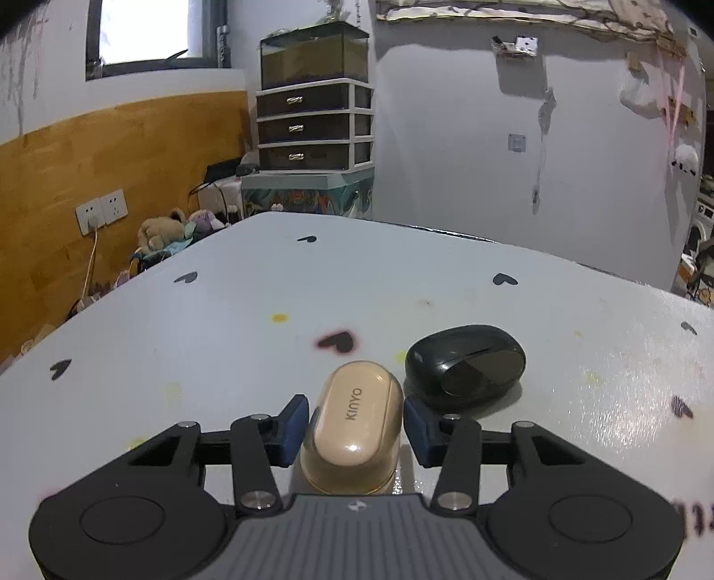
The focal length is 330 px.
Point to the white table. (223, 321)
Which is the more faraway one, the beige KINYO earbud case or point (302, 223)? point (302, 223)
